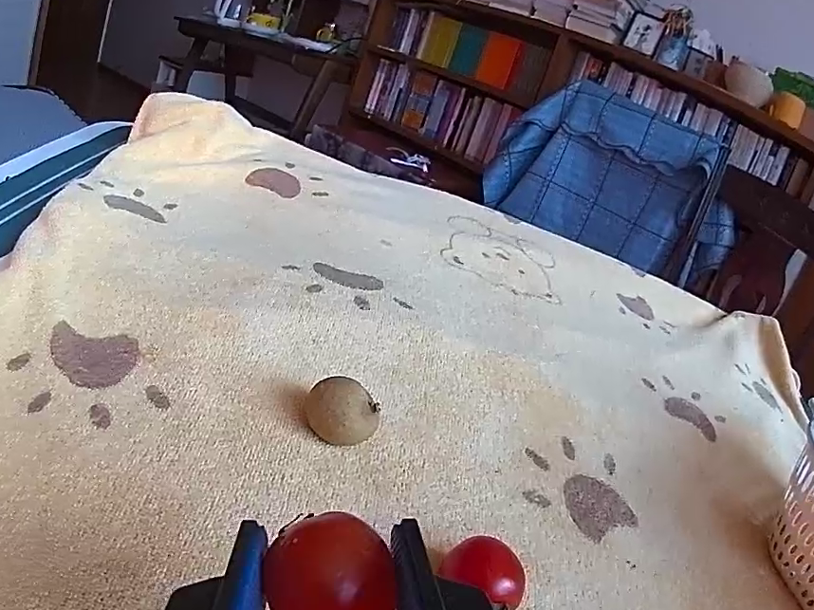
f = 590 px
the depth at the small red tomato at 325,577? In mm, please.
approx. 109 mm
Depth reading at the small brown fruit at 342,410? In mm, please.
approx. 221 mm
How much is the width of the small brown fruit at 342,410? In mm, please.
approx. 28 mm
